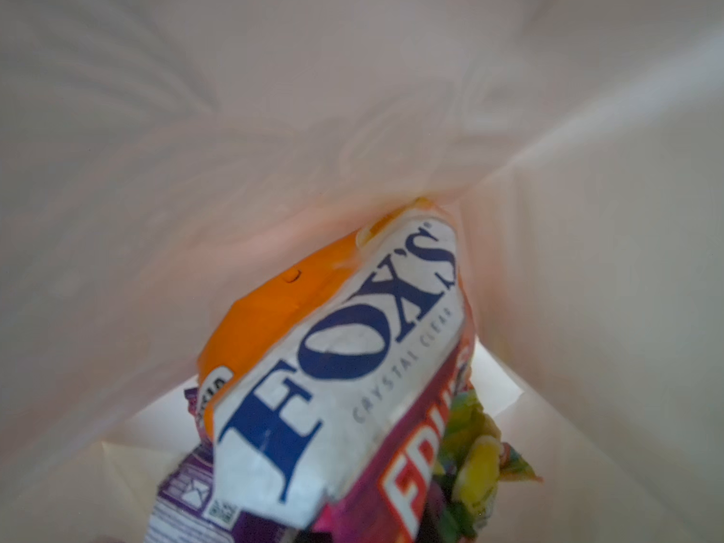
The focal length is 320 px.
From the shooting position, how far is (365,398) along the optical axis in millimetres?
65

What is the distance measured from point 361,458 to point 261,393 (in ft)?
0.081

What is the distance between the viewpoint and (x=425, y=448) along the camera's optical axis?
6.7 centimetres

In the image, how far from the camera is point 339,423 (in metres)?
0.061

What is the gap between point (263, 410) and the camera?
6.6cm

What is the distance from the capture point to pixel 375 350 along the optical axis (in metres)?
0.072

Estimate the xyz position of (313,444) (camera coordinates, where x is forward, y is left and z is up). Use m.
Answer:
(0.059, 0.009, -0.030)

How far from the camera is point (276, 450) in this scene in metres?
0.060

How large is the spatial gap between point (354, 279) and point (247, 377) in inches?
1.41

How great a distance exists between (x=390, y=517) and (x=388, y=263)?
0.055 meters

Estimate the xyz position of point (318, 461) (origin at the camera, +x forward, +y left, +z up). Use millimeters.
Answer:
(59, 8, -33)

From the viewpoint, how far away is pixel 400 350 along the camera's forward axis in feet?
0.242

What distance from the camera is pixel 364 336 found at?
0.245 feet

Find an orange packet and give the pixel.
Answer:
(278, 307)
